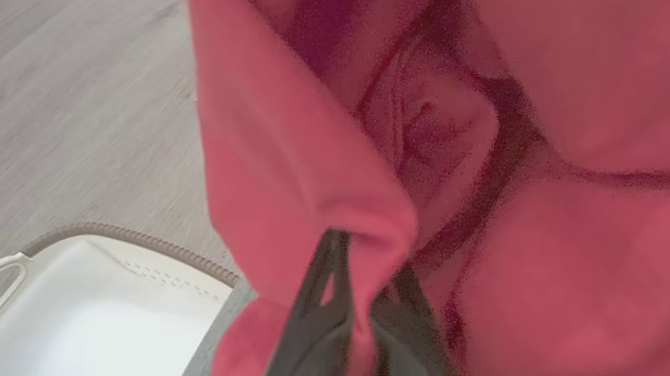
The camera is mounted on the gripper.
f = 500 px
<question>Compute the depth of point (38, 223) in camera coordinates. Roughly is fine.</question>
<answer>It's 751 millimetres away.</answer>
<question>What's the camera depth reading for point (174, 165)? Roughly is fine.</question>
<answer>777 millimetres or so.</answer>
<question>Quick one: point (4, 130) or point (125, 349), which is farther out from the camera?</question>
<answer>The farther one is point (4, 130).</answer>
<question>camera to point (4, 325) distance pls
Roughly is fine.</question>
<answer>Around 498 millimetres.</answer>
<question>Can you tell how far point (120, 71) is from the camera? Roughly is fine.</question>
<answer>The camera is 959 millimetres from point (120, 71).</answer>
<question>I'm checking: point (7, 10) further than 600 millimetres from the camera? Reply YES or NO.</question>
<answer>YES</answer>
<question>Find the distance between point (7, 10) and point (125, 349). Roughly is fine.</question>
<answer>Just about 1066 millimetres.</answer>
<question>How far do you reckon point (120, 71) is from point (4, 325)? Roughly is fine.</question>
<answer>586 millimetres or so.</answer>
